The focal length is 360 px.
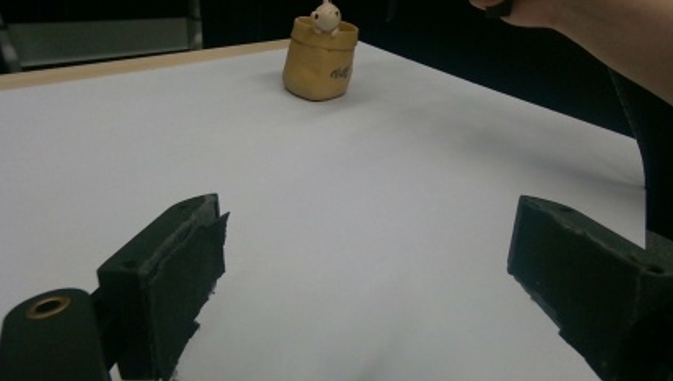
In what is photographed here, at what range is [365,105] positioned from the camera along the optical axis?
1.406ft

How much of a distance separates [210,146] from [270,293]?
0.159m

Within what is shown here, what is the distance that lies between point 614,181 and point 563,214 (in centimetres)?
38.7

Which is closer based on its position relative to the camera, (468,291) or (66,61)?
(468,291)

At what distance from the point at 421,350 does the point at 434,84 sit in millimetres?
441

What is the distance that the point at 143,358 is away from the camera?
0.216 feet

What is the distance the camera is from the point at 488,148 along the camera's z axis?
393 millimetres

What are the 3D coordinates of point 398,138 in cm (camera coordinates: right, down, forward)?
(6.4, -5.4, 37.5)

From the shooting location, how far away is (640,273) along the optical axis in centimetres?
6.3

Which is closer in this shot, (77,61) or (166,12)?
(77,61)

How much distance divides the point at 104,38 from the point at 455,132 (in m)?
1.746

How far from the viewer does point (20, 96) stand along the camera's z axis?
0.316 meters

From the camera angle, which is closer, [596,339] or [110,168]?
[596,339]

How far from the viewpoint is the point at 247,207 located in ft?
0.820

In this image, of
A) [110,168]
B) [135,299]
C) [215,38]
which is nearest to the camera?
[135,299]

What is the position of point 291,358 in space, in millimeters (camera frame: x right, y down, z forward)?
(-22, 80, 170)

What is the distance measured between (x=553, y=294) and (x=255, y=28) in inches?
74.78

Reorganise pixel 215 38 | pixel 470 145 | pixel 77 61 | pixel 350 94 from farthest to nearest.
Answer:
pixel 215 38, pixel 77 61, pixel 350 94, pixel 470 145

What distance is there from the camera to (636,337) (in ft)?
0.216

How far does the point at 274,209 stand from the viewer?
0.254m

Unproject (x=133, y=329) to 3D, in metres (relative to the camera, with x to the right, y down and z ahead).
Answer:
(-0.037, 0.025, 0.064)

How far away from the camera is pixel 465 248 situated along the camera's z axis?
0.255 m

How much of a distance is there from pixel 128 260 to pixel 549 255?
0.090 meters
